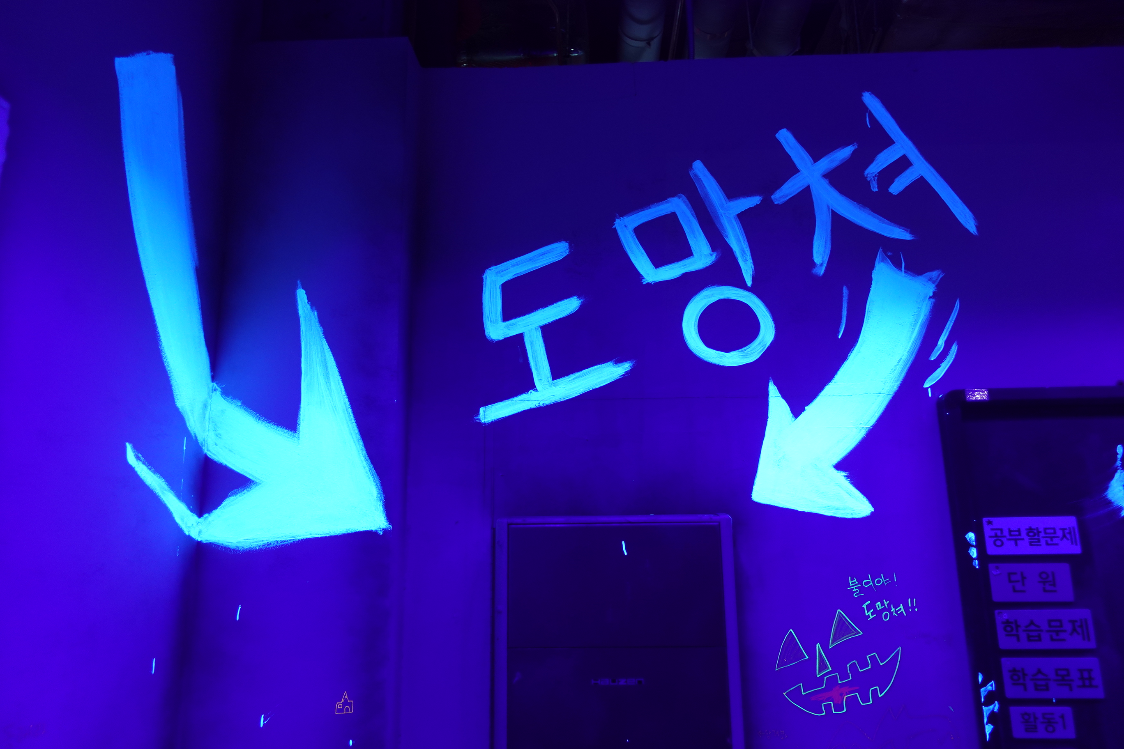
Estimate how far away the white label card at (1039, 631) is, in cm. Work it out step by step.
Endpoints: (996, 628), (1093, 628)
Real size: about 22.3 cm
Size in pixels = 1093 - 996 = 97 px
Focal length: about 750 px
Distance = focal length * real size / size in pixels = 750 * 22.3 / 97 = 172.4 cm
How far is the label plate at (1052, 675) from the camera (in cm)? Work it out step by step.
Endpoints: (1003, 677), (1101, 677)
Real size: about 22.3 cm
Size in pixels = 1101 - 1003 = 98 px
Distance = focal length * real size / size in pixels = 750 * 22.3 / 98 = 170.7 cm
